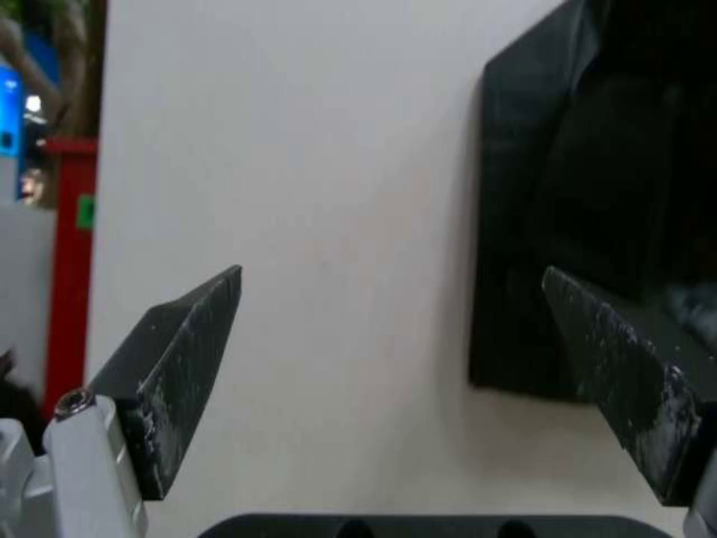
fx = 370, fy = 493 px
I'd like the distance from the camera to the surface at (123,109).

About 0.42 m.

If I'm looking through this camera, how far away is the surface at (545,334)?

About 0.38 m.

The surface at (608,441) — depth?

About 0.42 m.

